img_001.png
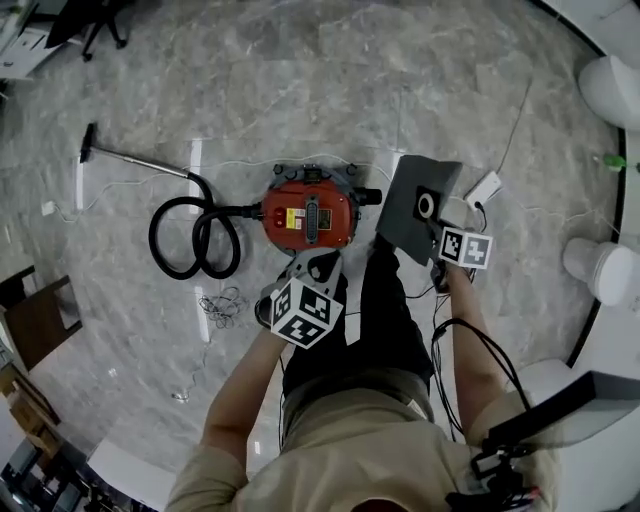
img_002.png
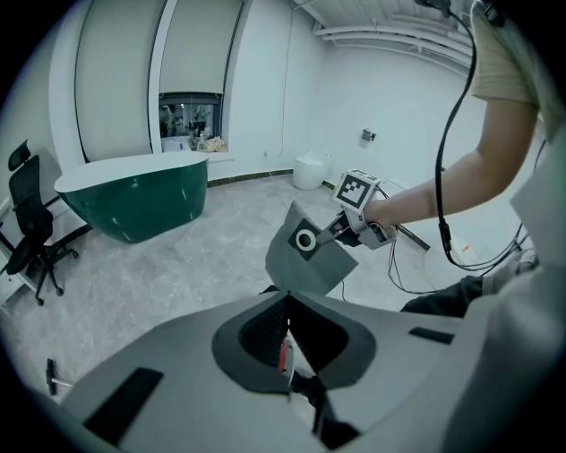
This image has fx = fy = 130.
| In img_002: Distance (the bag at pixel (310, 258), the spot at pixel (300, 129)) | 2.42 m |
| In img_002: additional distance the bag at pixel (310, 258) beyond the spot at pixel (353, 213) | 0.13 m |
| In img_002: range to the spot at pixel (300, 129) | 2.02 m |
